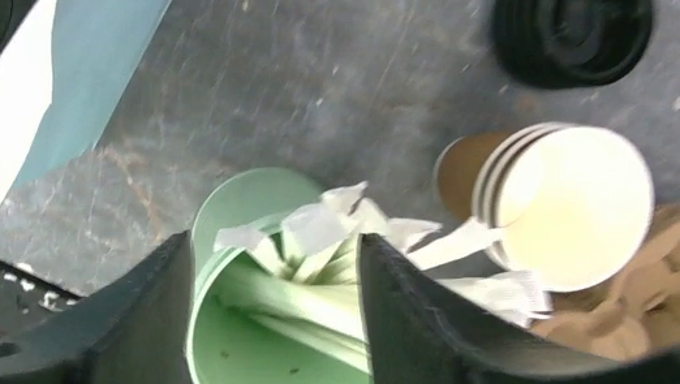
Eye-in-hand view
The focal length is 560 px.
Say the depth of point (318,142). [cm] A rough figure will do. 39 cm
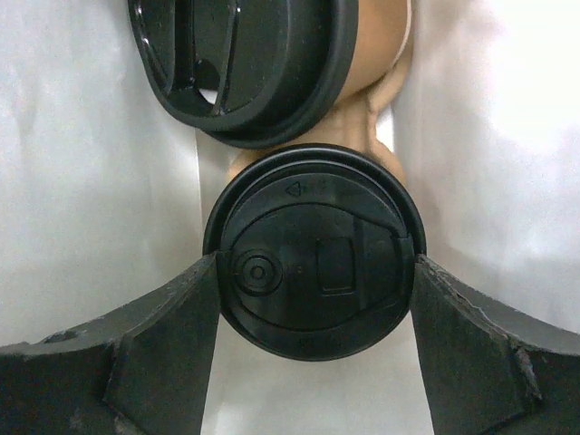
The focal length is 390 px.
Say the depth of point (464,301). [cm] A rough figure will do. 9 cm
